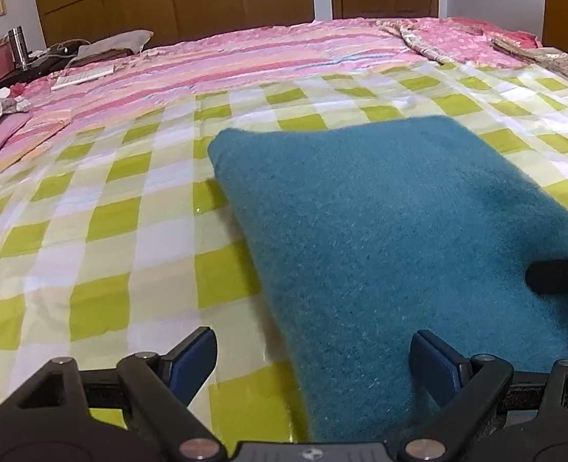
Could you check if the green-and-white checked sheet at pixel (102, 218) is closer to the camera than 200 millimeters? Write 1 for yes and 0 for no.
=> 0
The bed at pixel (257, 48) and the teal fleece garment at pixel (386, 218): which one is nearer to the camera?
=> The teal fleece garment sits closer.
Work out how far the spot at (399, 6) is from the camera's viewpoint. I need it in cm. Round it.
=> Close to 259 centimeters.
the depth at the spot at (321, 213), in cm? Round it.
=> Roughly 22 centimeters from the viewpoint.
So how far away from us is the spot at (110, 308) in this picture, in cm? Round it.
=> Estimated at 27 centimeters.
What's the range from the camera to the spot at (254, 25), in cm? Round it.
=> The spot at (254, 25) sits about 207 centimeters away.
